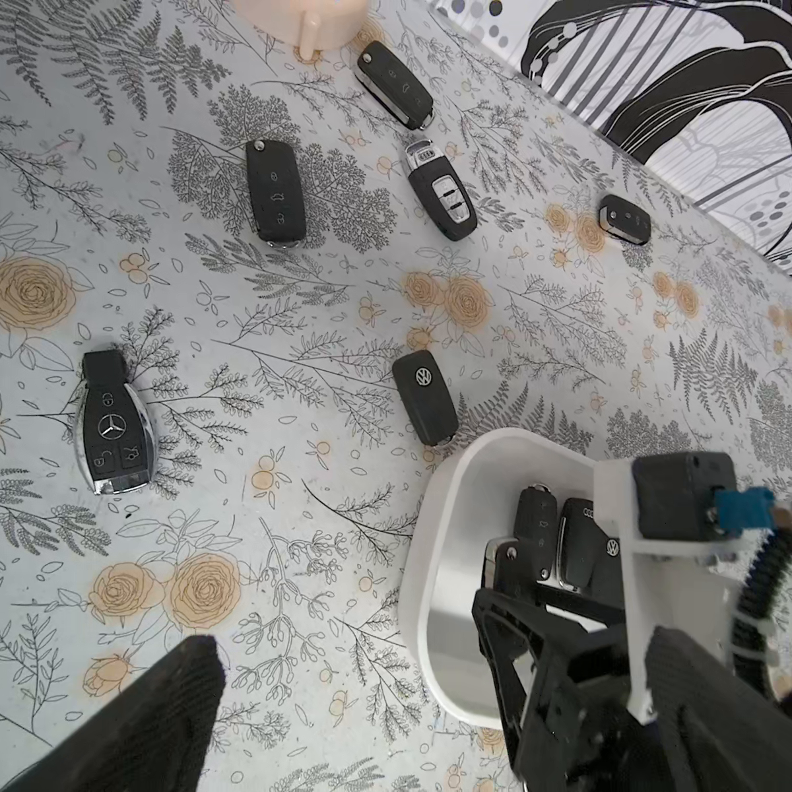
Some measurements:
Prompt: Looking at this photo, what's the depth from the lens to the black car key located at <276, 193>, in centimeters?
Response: Roughly 29.7cm

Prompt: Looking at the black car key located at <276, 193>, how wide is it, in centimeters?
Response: Roughly 3.4cm

